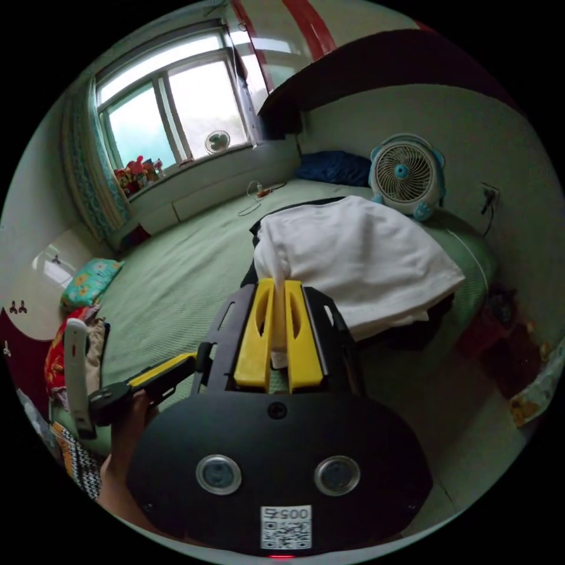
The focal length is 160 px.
[request] How far do you reckon the spot at pixel (262, 199) is from the spot at pixel (312, 237), in millimeters? Leave out the unit.
[reply] 951
[request] Is the spot at pixel (262, 199) out past 540mm from the camera?
[reply] yes
[request] Work out how far the spot at pixel (312, 237) is from the camera's viewpoint. (Unit: millimeters) Leave out the unit.
[reply] 225
[request] distance camera the spot at pixel (422, 354)
(Unit: millimeters) Leave out the unit.
[reply] 194
[request] How far back from the lens is the spot at pixel (380, 299), in millimeters? Leave out the unit.
[reply] 158
[request] Looking at this photo, what's the depth of the spot at pixel (405, 372), in millimeters? Leave out the unit.
[reply] 186
